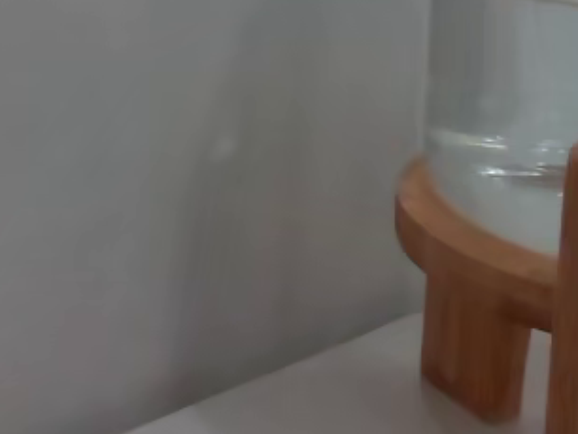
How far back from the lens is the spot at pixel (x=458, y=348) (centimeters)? Around 40.0 cm.
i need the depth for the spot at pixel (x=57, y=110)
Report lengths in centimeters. Roughly 34.3 cm from the viewpoint.
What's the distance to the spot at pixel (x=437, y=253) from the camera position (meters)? About 0.283 m from the camera.
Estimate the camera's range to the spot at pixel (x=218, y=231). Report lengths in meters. Roughly 0.401 m from the viewpoint.
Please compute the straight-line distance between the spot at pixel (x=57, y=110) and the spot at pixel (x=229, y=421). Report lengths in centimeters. It's about 12.2 cm.
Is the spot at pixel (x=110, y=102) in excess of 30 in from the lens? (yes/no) No.
